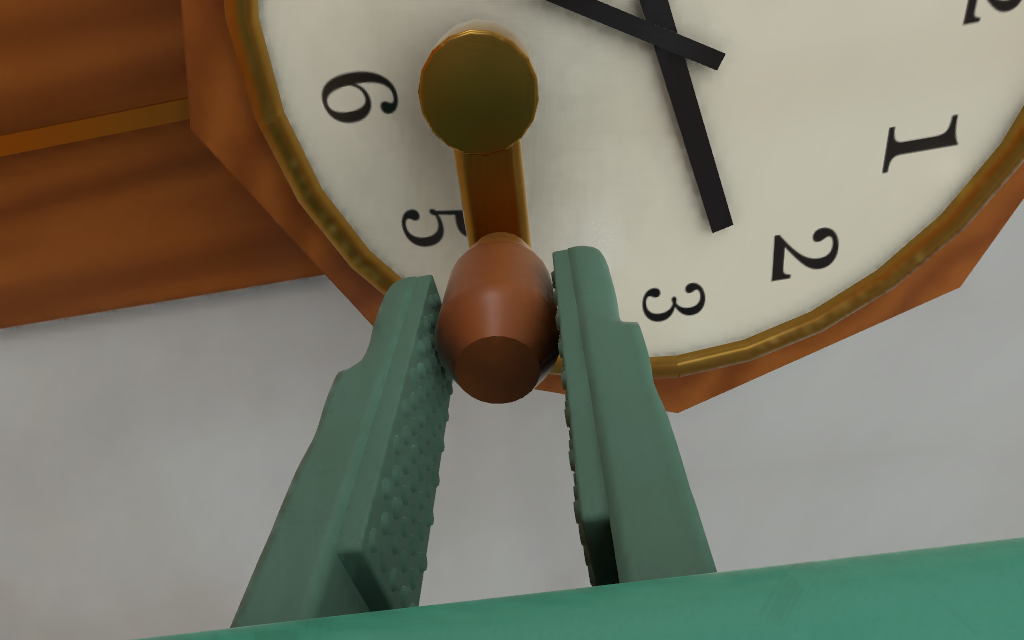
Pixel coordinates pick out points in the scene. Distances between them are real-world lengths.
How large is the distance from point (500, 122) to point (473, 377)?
57 millimetres

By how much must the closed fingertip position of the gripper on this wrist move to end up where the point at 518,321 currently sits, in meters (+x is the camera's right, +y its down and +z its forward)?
(0.003, 0.011, -0.037)

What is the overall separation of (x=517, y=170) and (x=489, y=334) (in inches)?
1.92

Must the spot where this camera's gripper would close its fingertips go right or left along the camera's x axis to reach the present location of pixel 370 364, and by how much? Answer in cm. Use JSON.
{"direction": "left", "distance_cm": 2.2}

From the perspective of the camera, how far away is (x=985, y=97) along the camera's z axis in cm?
15.3

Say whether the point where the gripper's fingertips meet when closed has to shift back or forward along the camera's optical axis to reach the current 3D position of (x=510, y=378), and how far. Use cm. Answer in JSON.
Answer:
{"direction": "back", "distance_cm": 3.4}

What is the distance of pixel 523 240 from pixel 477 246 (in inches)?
0.78

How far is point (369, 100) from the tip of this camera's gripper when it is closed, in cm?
5.8

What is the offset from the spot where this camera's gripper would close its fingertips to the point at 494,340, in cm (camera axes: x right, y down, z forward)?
(-0.1, 1.5, -3.9)

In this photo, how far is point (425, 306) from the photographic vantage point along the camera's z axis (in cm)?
11.9

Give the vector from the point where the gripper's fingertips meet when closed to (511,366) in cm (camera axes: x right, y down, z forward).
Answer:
(0.2, 2.0, -3.6)

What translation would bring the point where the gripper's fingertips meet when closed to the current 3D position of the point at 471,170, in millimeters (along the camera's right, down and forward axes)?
(-7, -23, -9)

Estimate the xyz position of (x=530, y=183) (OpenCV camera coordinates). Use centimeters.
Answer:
(0.5, -3.8, 16.5)

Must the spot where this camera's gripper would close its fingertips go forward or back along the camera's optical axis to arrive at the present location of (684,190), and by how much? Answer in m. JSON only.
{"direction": "forward", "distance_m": 0.020}

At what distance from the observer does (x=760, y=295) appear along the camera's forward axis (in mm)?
185

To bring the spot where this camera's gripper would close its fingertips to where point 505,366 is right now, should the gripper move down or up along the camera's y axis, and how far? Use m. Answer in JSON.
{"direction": "down", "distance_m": 0.020}

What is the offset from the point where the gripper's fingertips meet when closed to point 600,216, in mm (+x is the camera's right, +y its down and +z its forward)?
(28, -19, 25)

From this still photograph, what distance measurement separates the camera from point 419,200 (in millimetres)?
168

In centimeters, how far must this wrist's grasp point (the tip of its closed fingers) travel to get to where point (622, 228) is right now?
4.6

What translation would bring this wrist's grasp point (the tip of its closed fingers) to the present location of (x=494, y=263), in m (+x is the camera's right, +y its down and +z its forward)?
(-0.001, 0.000, -0.025)
